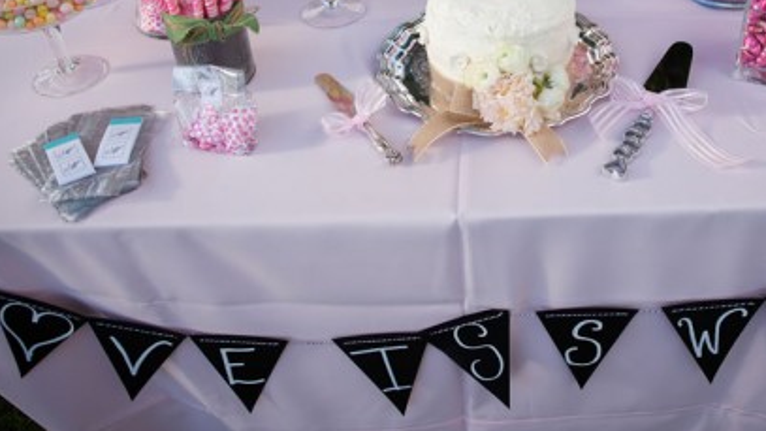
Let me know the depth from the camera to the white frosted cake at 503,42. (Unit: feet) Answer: Around 4.2 ft.
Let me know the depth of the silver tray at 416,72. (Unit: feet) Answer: Around 4.7 ft.
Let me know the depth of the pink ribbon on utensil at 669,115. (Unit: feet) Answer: Around 4.4 ft.
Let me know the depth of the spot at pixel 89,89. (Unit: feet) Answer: Around 4.9 ft.
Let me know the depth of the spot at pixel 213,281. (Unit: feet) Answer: Around 4.3 ft.
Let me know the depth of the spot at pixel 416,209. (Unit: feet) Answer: Around 4.1 ft.
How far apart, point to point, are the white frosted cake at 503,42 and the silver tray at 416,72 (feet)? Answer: Around 0.7 ft.
